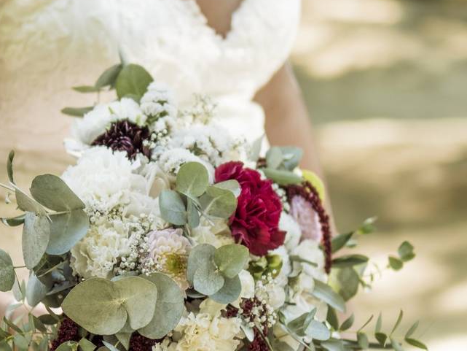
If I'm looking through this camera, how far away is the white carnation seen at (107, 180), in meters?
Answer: The depth is 0.946 m.
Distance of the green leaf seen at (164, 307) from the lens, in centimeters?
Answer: Its depth is about 89.2 cm.
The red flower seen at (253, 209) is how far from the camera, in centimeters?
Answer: Close to 96.1 cm.
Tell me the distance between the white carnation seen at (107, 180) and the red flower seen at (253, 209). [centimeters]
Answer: Somewhere around 11.7 cm.
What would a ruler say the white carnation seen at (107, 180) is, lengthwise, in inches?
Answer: 2.8 in, roughly.
